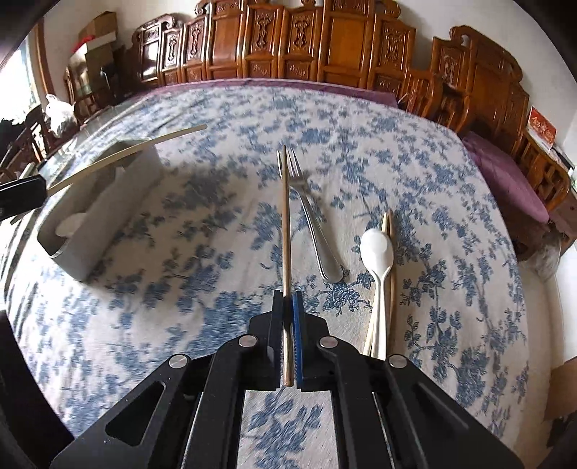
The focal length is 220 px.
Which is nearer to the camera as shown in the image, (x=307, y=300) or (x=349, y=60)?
(x=307, y=300)

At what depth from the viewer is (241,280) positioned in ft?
0.613

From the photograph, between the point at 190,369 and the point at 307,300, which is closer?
the point at 190,369

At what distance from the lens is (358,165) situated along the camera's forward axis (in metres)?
0.288

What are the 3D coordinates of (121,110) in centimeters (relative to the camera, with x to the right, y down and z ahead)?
(-63.1, -50.7, 55.2)

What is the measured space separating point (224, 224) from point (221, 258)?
42 millimetres

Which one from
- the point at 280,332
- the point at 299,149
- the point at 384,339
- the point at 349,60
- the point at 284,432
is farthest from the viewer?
the point at 349,60

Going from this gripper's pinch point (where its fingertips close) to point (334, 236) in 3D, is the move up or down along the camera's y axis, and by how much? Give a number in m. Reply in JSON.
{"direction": "up", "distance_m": 0.043}

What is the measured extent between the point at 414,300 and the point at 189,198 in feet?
0.871

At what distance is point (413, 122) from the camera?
1.369ft

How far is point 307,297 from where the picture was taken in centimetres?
17.9

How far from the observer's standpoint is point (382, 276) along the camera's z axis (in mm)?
171

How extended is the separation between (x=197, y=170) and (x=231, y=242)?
0.141 m

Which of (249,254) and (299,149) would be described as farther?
(299,149)

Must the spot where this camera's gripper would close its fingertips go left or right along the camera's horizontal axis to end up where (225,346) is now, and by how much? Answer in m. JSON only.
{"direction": "left", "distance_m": 0.024}

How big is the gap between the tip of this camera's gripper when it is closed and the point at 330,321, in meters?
0.056

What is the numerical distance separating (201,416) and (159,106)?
73.0 cm

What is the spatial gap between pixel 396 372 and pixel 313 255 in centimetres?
14.6

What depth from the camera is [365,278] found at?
18.8 cm

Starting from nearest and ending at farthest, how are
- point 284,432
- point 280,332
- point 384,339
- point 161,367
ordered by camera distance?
point 161,367, point 280,332, point 284,432, point 384,339

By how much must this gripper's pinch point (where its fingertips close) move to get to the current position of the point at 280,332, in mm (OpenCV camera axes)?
(-4, 0, -42)

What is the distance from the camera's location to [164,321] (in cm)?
16.1

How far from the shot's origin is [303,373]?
0.067 meters

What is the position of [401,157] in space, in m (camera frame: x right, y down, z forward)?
(0.187, -0.142, 0.310)

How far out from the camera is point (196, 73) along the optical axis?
104.5 cm

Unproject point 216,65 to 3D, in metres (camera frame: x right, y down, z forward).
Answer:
(-0.436, -1.096, 0.993)

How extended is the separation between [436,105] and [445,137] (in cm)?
17.0
